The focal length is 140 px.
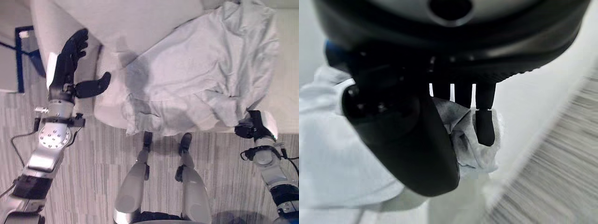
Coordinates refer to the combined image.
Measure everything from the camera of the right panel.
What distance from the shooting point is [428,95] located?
0.221 ft

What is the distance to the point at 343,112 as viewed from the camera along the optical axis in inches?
2.39

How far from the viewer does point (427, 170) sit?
3.30 inches

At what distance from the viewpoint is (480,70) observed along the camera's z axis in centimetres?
6.1

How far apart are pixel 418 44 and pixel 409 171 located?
0.067m

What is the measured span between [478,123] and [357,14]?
0.102 m

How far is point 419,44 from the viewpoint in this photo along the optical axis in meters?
0.051

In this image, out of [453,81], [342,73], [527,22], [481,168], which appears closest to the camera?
[527,22]

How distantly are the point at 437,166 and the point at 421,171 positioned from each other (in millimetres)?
10

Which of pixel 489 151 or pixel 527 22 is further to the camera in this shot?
pixel 489 151

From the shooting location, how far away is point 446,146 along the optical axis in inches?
3.26

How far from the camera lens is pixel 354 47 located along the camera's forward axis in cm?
5.3

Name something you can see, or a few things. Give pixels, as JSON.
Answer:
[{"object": "cloth", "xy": [470, 140]}]

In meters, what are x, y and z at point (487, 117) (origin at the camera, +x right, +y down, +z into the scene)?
(0.034, 0.001, 0.122)

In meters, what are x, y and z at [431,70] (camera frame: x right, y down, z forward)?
(-0.007, -0.020, 0.060)

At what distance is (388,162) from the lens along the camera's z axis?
78 millimetres

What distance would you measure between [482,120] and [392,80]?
85 millimetres

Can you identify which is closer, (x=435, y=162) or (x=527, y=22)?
(x=527, y=22)
